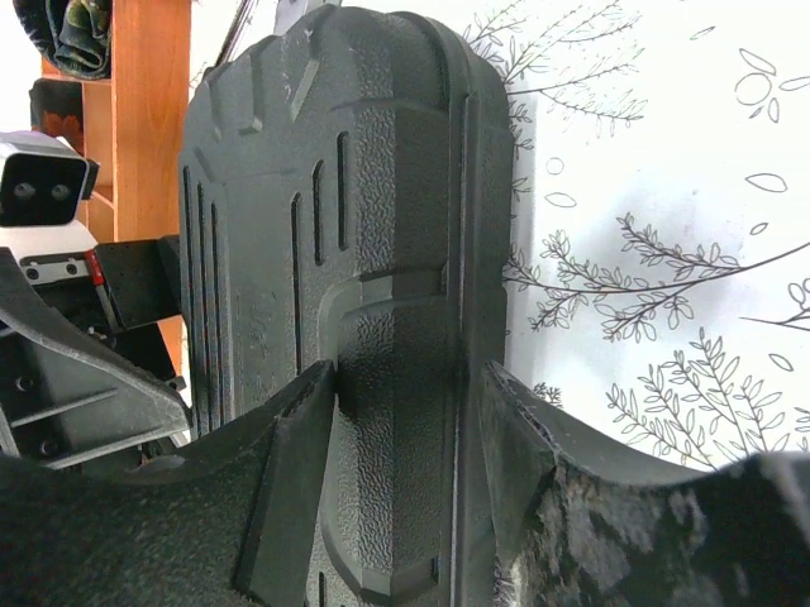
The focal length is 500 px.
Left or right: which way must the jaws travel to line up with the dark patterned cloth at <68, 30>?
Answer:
Left, as far as I can tell.
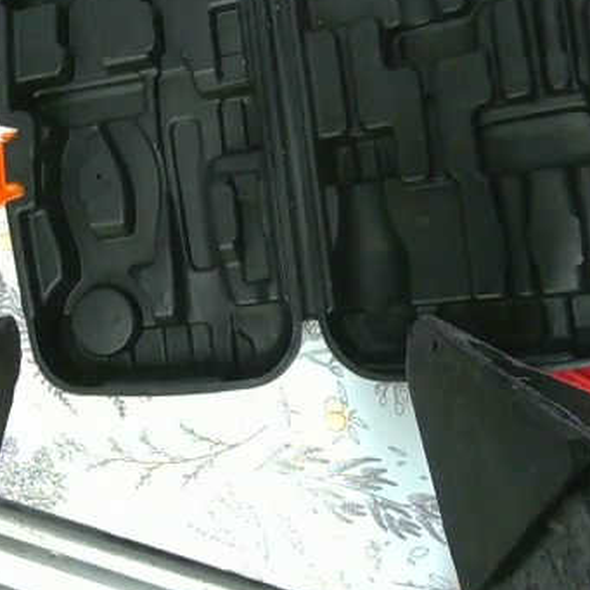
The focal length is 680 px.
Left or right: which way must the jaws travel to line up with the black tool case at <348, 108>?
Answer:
Right, as far as I can tell.
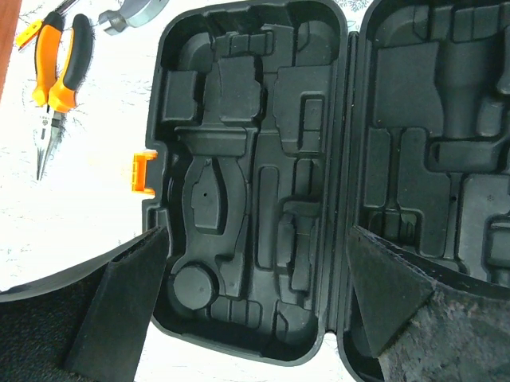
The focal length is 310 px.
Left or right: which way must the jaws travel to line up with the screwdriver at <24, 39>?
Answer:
Left, as far as I can tell.
